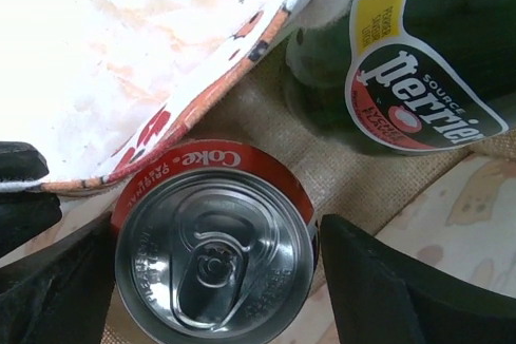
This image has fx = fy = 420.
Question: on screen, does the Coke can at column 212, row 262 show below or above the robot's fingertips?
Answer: below

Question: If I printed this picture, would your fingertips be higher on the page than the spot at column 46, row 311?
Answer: yes

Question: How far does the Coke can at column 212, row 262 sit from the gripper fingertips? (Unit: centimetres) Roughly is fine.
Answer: 3 centimetres

